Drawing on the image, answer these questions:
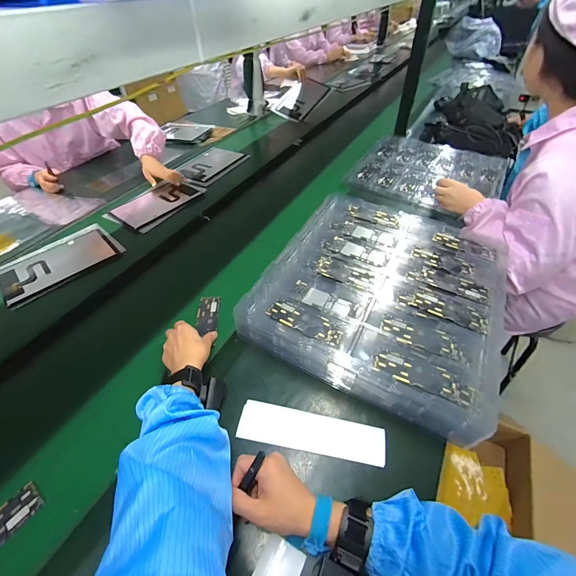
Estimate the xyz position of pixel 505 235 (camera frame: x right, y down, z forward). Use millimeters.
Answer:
(503, -120, 679)

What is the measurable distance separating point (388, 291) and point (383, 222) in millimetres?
211

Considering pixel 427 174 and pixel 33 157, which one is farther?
pixel 33 157

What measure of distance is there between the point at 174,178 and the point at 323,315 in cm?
74.4

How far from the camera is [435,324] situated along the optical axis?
50.4 cm

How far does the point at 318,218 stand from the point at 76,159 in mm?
1092

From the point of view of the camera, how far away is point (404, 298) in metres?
0.54

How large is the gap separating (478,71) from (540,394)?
7.283 ft

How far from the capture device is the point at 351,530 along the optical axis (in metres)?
0.33

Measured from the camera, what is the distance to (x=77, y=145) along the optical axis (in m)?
1.16

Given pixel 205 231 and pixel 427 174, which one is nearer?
pixel 205 231

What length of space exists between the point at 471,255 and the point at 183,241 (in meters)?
0.70

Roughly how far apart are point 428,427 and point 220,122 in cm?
278.4

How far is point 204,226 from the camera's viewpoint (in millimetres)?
850

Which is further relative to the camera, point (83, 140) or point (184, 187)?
point (83, 140)

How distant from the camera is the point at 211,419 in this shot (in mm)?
350

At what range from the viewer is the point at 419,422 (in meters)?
0.45

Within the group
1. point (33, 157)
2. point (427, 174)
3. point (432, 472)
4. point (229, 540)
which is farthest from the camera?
point (33, 157)

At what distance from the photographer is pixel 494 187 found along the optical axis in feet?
3.00

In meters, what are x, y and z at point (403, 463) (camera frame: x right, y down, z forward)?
(0.167, 0.254, 0.425)

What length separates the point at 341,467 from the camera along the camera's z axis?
0.41 m

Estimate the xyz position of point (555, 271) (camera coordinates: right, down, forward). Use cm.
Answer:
(62.4, -3.8, 68.4)

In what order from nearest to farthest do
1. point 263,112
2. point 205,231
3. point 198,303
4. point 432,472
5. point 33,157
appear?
point 432,472 → point 198,303 → point 205,231 → point 33,157 → point 263,112
